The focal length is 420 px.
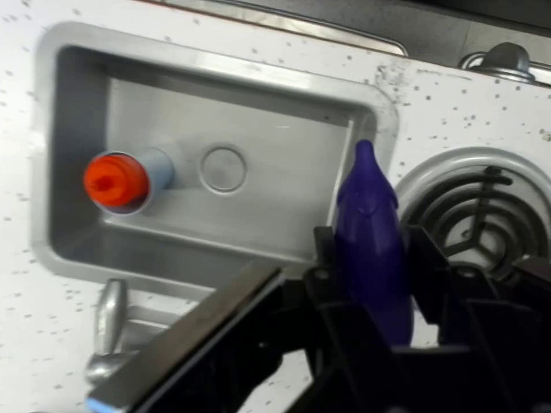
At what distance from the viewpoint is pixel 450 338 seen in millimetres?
120

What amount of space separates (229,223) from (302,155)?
9.3cm

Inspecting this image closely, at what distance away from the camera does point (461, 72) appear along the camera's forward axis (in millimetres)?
280

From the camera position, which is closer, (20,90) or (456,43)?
(20,90)

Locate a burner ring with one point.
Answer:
[479,229]

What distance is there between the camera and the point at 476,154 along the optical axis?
285 mm

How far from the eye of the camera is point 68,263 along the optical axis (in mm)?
332

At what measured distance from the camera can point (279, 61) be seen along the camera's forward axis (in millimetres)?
290

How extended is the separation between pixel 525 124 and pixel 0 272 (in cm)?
41.7

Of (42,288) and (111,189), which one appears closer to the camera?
(111,189)

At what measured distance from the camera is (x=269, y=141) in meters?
0.374

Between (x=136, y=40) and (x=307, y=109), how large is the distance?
0.144 m

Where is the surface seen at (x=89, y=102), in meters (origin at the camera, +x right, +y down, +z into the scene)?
(-0.148, -0.083, 0.348)

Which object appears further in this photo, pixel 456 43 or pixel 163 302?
pixel 456 43

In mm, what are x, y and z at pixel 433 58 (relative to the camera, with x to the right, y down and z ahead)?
(304, -285, 792)

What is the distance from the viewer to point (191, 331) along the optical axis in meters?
0.099

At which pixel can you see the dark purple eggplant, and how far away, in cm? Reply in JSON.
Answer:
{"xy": [367, 229], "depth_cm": 15.0}

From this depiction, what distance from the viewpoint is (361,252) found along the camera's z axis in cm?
14.8

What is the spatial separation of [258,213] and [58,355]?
210 mm
